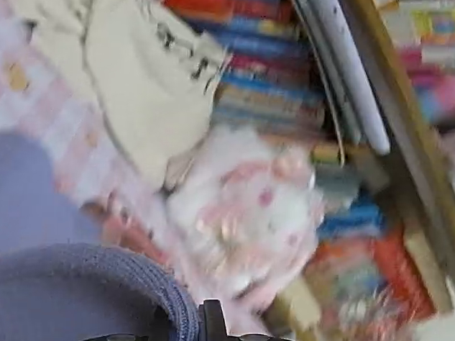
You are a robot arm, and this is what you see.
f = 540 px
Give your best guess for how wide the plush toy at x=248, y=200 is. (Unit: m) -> 0.188 metres, roughly.
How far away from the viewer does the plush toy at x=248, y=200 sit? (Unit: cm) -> Estimated at 61.8 centimetres.
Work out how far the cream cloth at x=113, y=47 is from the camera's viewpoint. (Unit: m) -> Roughly 0.577 metres.
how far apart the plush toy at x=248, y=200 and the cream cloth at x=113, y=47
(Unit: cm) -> It's about 23.0 centimetres.
